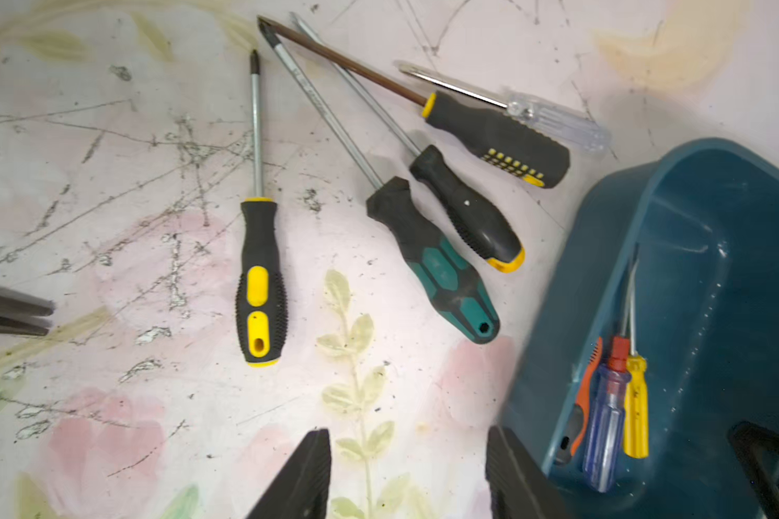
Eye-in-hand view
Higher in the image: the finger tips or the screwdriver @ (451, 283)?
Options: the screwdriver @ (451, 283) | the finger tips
the screwdriver @ (451, 283)
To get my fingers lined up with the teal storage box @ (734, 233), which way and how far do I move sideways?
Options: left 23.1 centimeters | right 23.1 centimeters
right 23.1 centimeters
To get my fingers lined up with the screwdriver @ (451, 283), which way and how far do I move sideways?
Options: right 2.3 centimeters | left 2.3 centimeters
right 2.3 centimeters
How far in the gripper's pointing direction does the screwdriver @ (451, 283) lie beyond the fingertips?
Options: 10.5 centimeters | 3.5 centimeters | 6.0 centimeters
10.5 centimeters
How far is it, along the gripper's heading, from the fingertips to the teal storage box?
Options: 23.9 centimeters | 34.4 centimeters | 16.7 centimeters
16.7 centimeters
